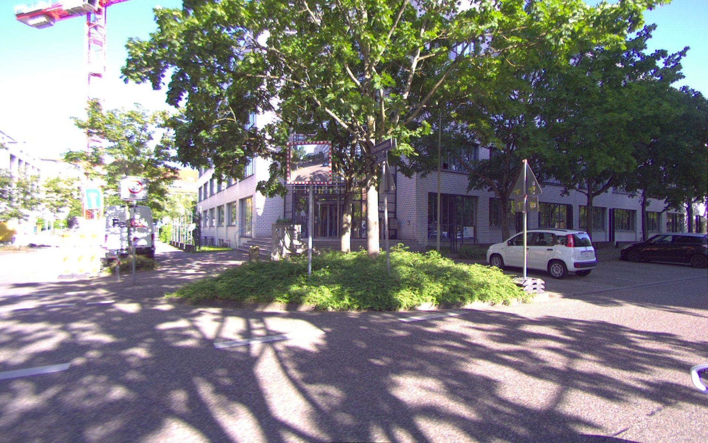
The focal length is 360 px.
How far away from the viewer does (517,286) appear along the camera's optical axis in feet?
26.8

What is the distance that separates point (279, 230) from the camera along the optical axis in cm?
1675

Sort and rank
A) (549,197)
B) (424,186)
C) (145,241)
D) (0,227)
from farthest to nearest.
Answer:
(0,227) → (549,197) → (424,186) → (145,241)

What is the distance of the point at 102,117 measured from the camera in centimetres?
1388

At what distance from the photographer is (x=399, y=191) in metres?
23.6

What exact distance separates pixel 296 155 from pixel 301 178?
54 cm

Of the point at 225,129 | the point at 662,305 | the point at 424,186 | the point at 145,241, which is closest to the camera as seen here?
the point at 662,305

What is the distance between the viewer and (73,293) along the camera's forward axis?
8236mm

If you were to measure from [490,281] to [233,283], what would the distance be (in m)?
5.62

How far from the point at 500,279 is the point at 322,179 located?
15.0 feet

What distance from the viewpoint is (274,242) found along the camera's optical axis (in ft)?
53.3

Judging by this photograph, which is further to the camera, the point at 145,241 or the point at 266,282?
the point at 145,241

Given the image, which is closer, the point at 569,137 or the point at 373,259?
the point at 373,259

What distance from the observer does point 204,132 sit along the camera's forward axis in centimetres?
1169

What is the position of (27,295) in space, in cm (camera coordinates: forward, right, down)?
(789, -716, 149)

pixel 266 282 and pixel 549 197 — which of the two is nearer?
pixel 266 282

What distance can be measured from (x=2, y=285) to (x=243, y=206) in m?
21.0

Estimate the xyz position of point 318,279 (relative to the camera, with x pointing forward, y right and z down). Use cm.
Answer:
(767, -81, 112)

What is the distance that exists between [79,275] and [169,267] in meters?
2.68

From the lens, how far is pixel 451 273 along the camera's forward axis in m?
7.86

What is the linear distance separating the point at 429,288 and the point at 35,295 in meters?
8.66

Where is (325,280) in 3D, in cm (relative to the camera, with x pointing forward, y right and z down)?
(762, -65, 114)

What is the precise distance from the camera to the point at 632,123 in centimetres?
1314
